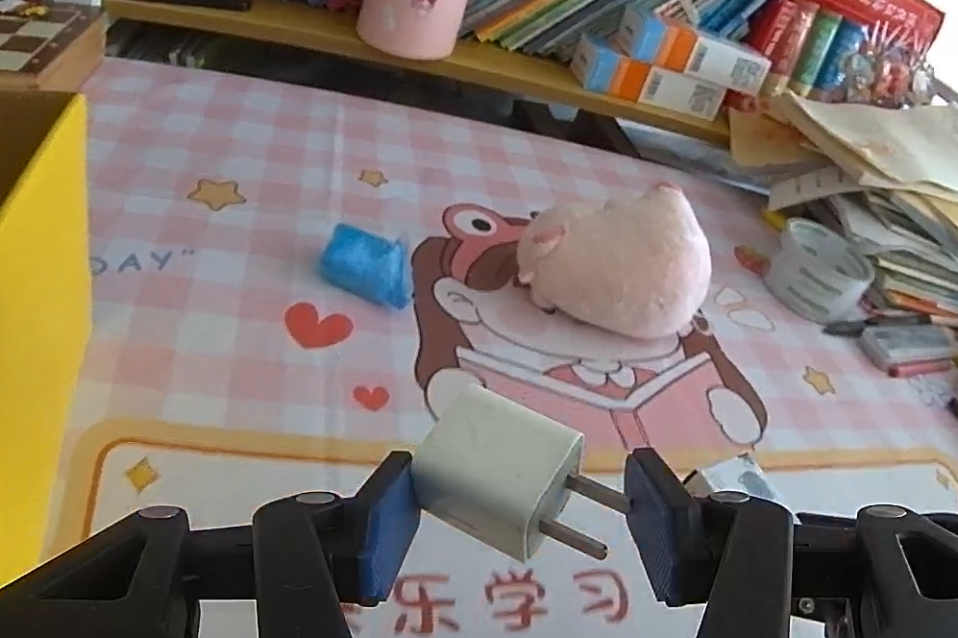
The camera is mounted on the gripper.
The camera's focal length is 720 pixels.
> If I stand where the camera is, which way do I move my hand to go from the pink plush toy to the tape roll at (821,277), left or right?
Right.
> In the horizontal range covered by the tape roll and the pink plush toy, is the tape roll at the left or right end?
Right.
